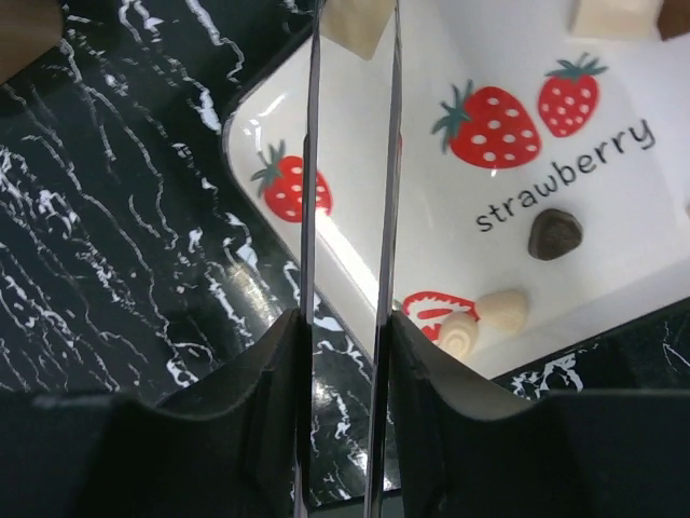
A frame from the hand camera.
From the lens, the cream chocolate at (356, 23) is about 25.0 cm away.
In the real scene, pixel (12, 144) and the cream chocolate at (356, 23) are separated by 32.0 cm, point to point.
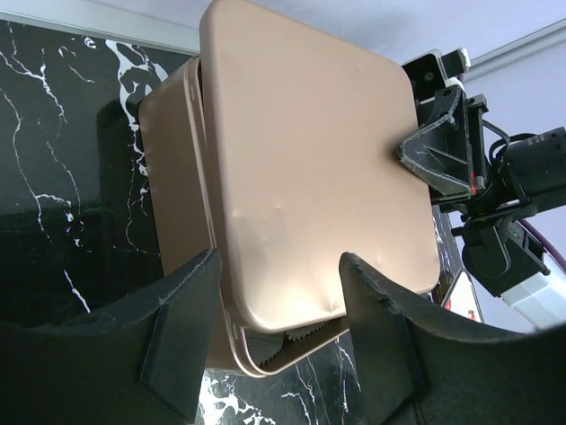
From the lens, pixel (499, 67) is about 63.8 cm away.
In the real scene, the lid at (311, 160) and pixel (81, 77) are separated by 14.0 cm, point to point.
